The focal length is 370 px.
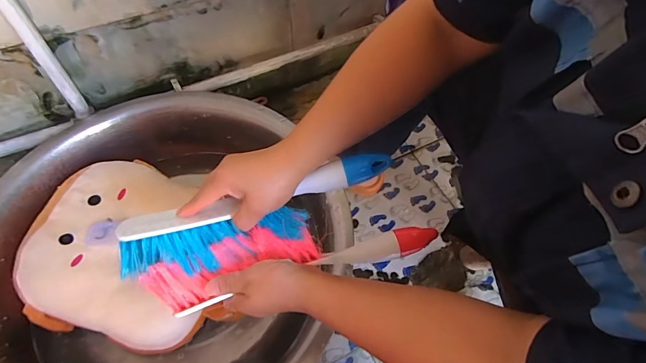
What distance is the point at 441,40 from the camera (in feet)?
1.013

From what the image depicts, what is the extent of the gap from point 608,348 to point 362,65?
26.1cm

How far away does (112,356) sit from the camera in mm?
588

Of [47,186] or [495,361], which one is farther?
[47,186]

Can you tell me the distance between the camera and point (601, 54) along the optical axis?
0.649ft

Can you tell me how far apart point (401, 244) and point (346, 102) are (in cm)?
17.4

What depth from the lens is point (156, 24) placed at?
0.662 metres

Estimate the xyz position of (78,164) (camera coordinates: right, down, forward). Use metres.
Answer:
(-0.438, -0.031, 0.655)

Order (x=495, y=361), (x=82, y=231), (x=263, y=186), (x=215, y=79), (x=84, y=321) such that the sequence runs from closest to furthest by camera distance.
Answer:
1. (x=495, y=361)
2. (x=263, y=186)
3. (x=84, y=321)
4. (x=82, y=231)
5. (x=215, y=79)

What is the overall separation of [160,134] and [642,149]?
0.725 m

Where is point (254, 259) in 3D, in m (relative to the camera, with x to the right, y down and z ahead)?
(-0.073, 0.083, 0.388)

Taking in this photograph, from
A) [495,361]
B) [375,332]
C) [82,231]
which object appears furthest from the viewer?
[82,231]

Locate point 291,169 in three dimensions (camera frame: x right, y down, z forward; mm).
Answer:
(-31, -11, 359)

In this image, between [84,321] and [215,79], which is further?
[215,79]

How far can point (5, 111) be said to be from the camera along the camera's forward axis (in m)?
0.664

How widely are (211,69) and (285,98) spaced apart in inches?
7.69

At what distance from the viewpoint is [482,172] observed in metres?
0.258

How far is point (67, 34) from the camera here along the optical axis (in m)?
0.614

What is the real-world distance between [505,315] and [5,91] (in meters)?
0.823

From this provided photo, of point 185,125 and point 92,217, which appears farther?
point 185,125

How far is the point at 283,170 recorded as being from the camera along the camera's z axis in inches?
14.12

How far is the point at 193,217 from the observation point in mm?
389

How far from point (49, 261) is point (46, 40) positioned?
363mm
